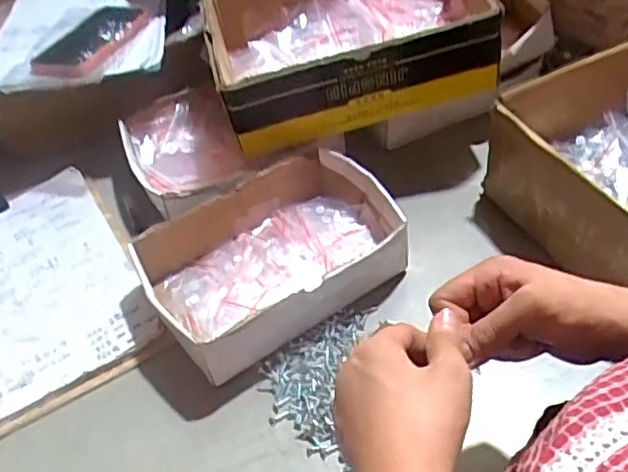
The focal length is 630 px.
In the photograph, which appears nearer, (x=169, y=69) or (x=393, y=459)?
(x=393, y=459)

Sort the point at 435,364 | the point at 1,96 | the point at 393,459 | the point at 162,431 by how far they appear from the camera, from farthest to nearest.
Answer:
the point at 1,96, the point at 162,431, the point at 435,364, the point at 393,459

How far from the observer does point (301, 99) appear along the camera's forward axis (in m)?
0.70

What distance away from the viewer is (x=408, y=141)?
0.81 metres

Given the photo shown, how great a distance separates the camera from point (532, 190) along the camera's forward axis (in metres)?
0.64

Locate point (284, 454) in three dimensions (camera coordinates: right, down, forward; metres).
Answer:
(-0.025, 0.186, 0.537)

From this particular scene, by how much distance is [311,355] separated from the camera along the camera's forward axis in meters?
0.60

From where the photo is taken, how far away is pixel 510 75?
2.417 feet

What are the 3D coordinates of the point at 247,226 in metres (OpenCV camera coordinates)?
(-0.076, -0.011, 0.720)

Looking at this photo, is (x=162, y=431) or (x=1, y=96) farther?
(x=1, y=96)

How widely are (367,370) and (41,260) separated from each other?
0.50m

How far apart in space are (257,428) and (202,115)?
49.4cm

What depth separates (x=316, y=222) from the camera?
69.4 cm

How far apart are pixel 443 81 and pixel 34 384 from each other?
20.55 inches

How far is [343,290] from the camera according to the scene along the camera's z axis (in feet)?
2.01

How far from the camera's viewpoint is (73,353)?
2.038 ft

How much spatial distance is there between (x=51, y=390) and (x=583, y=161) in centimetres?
60.3

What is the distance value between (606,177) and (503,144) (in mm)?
137

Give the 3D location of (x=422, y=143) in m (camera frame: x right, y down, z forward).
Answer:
(0.142, -0.121, 0.829)

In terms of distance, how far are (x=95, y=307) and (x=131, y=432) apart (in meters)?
0.15

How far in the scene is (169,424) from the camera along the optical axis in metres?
0.57

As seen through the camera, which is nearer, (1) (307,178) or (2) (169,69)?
(1) (307,178)

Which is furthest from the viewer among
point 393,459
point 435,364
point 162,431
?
point 162,431
